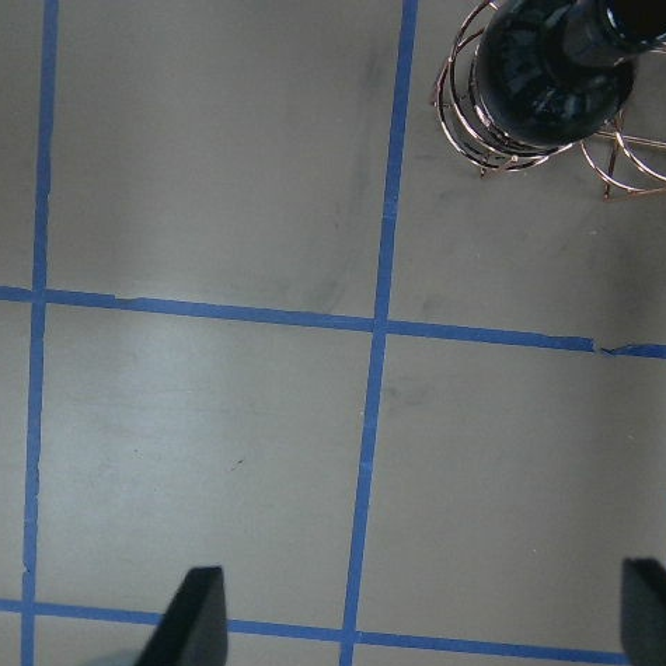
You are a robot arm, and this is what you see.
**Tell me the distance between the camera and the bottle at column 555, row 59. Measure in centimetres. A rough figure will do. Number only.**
26

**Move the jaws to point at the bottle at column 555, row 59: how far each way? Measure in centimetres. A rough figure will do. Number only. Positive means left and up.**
-6, +16

